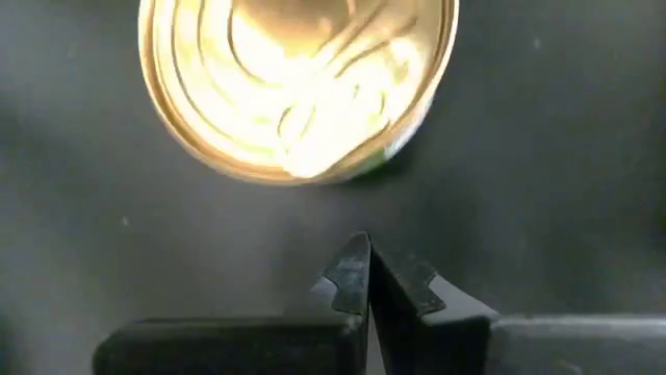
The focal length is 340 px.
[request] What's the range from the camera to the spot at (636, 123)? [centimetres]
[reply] 10.1 centimetres, roughly.
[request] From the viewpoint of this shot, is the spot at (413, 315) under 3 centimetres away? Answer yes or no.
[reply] No.
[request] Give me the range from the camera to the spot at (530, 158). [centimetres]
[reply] 10.7 centimetres from the camera.
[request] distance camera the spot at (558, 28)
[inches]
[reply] Roughly 4.1 inches.
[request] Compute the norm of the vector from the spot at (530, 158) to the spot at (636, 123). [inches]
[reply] Best guess: 1.2 inches.
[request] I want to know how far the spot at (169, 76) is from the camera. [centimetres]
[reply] The depth is 9.4 centimetres.
